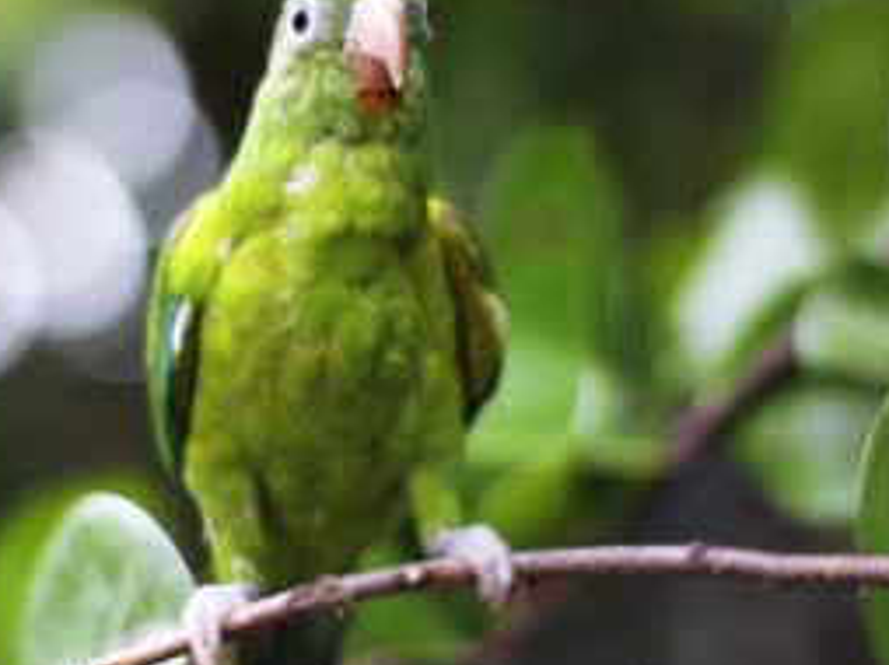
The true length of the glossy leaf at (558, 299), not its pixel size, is 8.9 cm.
